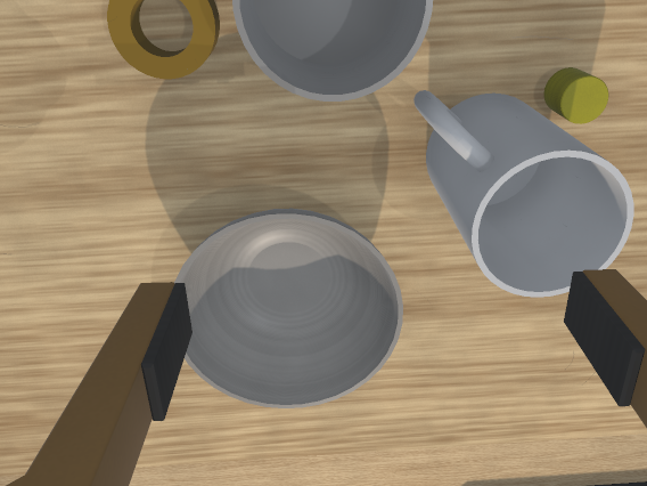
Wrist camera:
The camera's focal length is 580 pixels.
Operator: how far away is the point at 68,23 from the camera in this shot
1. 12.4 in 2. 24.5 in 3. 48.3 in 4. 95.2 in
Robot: 1.
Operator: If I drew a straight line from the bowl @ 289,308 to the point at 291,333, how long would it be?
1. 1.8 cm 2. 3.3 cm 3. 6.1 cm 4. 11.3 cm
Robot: 1.
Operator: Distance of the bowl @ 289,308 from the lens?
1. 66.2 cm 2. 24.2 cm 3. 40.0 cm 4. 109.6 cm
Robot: 3.
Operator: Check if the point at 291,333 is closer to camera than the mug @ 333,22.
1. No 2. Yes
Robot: 1.
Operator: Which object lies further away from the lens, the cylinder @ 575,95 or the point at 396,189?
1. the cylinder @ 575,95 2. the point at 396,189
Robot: 2.
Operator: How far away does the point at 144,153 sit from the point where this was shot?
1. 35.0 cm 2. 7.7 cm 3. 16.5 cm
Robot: 1.
